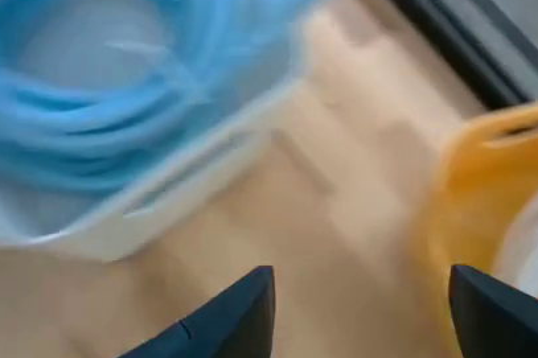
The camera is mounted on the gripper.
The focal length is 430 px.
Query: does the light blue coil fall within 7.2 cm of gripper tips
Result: no
